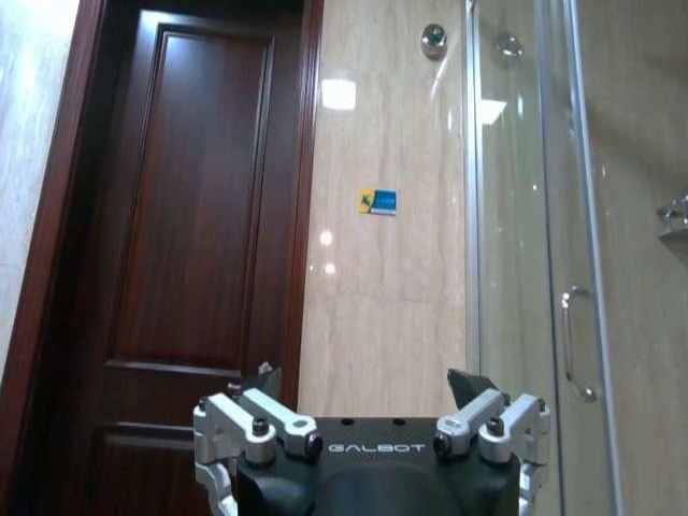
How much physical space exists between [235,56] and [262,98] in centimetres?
15.7

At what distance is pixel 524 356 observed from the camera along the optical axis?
915mm

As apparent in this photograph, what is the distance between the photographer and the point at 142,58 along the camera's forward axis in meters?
1.183

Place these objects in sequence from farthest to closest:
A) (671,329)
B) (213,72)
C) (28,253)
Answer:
(213,72) > (28,253) > (671,329)

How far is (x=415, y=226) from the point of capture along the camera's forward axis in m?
1.051

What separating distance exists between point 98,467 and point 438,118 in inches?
49.68

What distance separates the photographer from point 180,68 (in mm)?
1188

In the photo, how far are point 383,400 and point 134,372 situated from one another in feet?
2.364

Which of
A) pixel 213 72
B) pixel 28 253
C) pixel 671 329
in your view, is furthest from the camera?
pixel 213 72

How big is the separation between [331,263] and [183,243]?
47.8 cm

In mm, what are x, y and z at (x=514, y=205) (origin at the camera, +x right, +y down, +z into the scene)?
(506, -130, 1050)

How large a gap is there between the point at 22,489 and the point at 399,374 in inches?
39.46

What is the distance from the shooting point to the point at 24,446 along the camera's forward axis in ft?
2.922

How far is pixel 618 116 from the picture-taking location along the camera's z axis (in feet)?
2.448

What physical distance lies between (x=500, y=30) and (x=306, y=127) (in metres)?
0.706

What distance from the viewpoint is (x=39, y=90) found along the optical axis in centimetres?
105.2

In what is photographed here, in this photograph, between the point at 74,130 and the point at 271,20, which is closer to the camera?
the point at 74,130

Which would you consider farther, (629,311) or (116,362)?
(116,362)

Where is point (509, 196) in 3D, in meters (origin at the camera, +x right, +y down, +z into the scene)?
(0.499, -0.154, 1.069)

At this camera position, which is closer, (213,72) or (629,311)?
(629,311)

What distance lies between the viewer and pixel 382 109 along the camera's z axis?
110.1 cm

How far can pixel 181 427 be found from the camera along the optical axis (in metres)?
0.985

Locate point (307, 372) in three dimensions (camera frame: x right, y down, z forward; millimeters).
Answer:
(-105, 222, 945)
